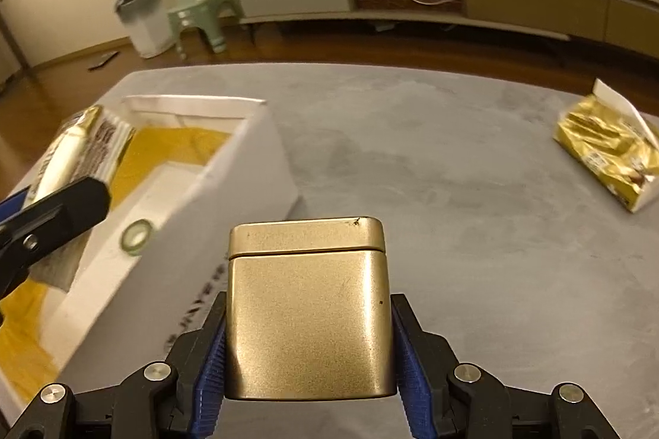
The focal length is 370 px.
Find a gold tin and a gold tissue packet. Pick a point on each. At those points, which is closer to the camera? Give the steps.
Gold tin: pixel (308, 286), depth ≈ 9.7 cm
Gold tissue packet: pixel (604, 133), depth ≈ 28.5 cm
Depths: 9.7 < 28.5
Closer to the camera: gold tin
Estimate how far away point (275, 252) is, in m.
0.102
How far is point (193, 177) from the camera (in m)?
0.449
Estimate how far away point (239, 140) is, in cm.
27.9
